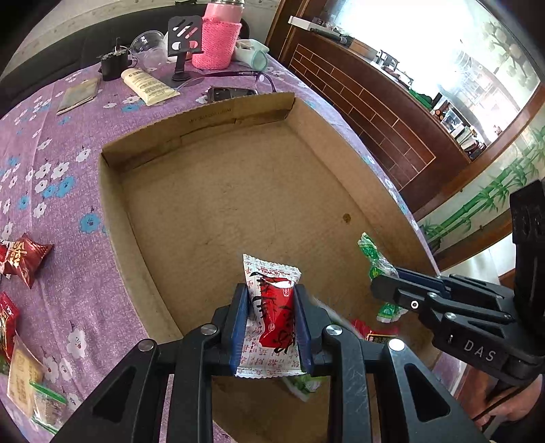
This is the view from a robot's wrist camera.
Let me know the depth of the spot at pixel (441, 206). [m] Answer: 0.705 m.
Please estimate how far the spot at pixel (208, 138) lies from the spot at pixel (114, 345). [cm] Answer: 19.7 cm.
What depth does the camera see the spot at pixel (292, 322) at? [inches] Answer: 4.4 in.
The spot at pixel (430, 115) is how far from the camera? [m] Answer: 0.489 m.
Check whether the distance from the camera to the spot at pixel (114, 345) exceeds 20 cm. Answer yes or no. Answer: No.
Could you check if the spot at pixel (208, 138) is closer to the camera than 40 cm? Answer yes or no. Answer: Yes.
